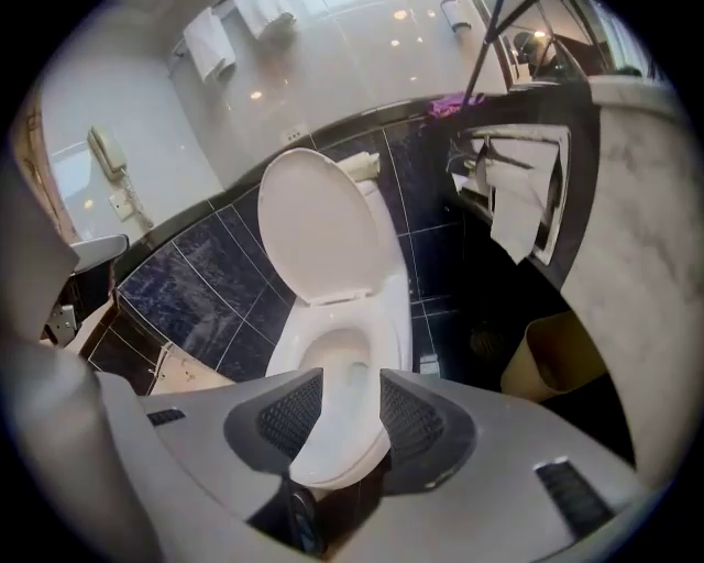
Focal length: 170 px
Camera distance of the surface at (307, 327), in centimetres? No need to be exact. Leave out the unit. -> 50
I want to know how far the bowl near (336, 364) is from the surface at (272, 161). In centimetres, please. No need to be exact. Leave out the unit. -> 78
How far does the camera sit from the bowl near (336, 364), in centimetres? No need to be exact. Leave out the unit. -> 56
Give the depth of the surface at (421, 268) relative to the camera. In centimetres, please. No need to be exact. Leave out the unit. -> 75
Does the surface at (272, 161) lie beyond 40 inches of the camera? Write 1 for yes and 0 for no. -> 0
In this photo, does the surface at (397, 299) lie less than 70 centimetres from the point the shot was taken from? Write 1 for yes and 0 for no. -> 1
